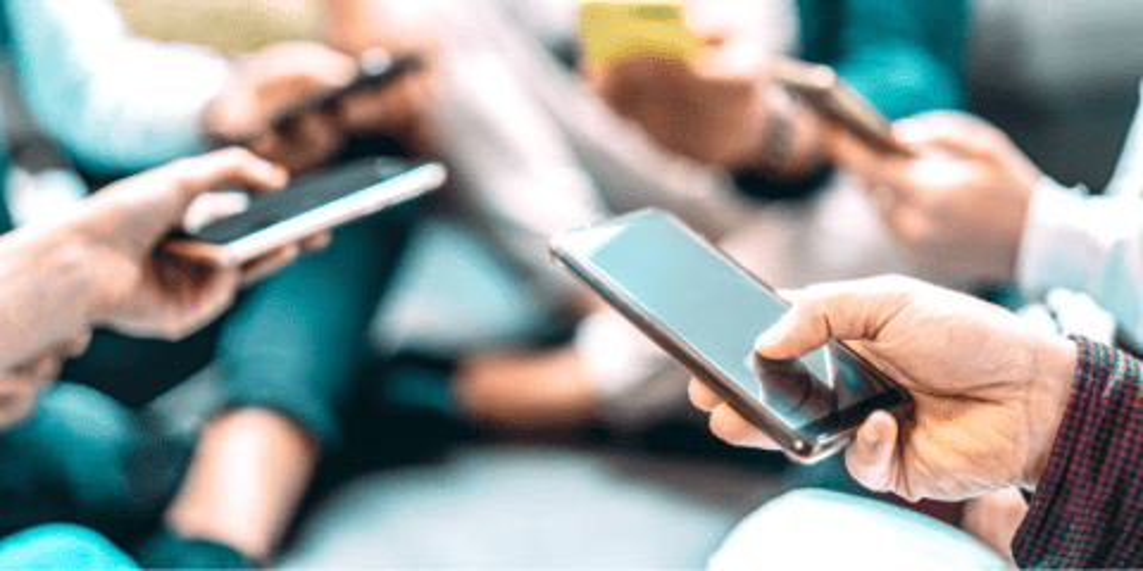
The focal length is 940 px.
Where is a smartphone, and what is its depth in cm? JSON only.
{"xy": [727, 329], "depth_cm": 33.1}
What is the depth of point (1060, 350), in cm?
31.2
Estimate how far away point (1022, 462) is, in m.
0.318
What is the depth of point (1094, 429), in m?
0.302
